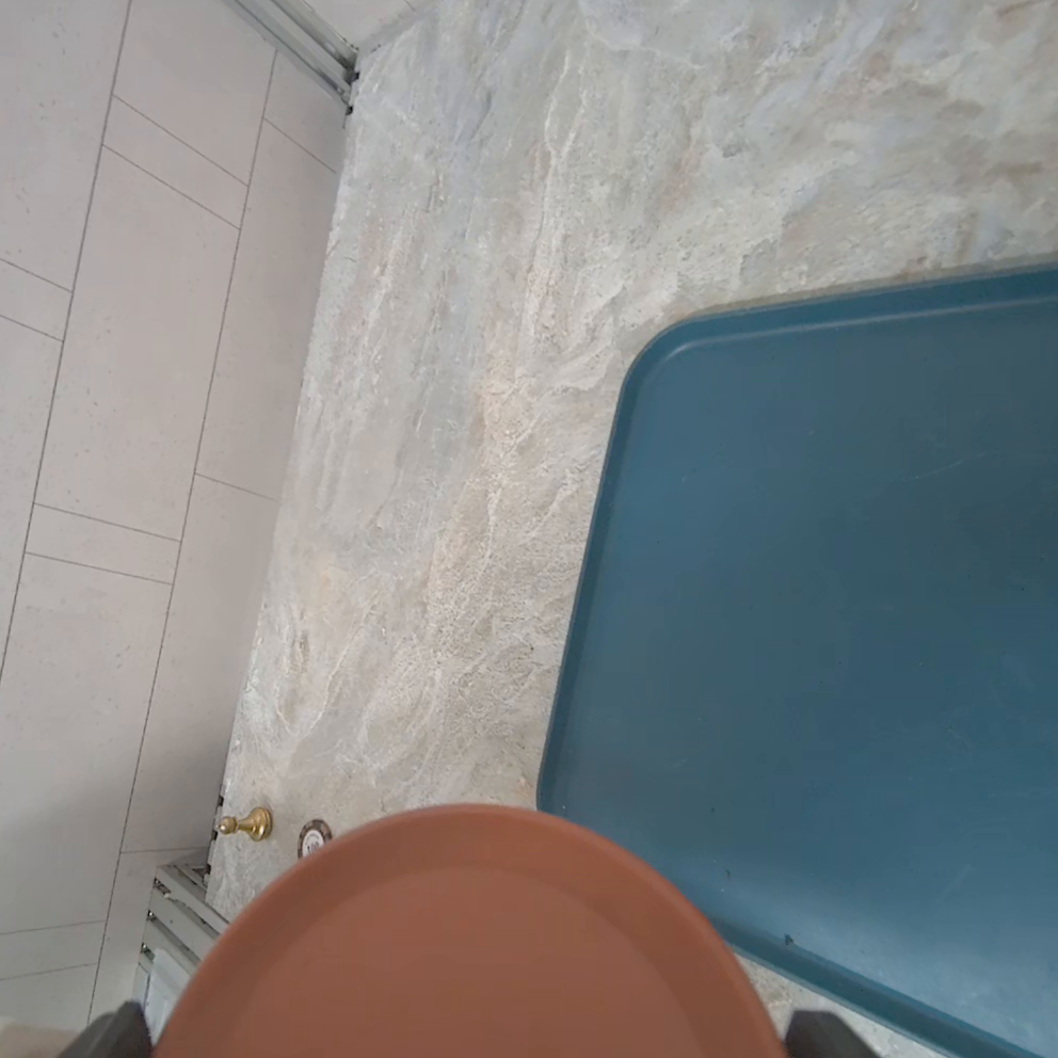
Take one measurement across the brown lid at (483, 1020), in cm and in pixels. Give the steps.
Real size ≈ 6.9 cm
Endpoints: (169, 1020), (768, 1020)
Apparent size = 768 - 169 = 599 px
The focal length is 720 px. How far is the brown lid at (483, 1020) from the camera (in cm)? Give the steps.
Distance = focal length × real size / apparent size = 720 × 6.9 / 599 = 8.3 cm
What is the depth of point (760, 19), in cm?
36.9
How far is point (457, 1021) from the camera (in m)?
0.08
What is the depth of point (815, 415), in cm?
32.4
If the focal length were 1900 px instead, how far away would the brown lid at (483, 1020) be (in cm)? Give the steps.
Distance = focal length × real size / apparent size = 1900 × 6.9 / 599 = 21.9 cm
